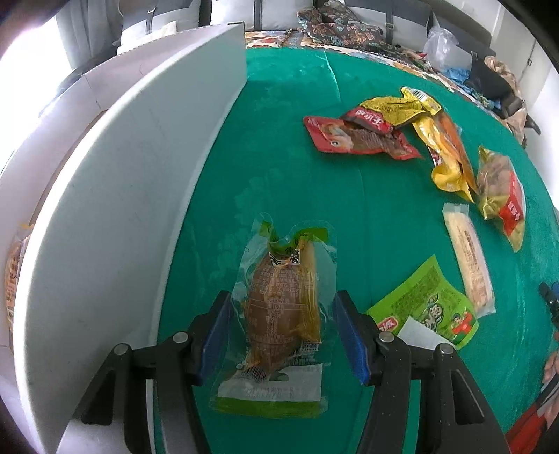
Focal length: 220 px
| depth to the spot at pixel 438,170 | 6.4 inches |
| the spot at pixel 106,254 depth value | 2.8 inches |
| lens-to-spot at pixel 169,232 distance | 5.3 inches |
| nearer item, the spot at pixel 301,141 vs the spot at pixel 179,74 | the spot at pixel 179,74 |
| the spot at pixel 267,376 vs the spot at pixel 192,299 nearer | the spot at pixel 267,376 |
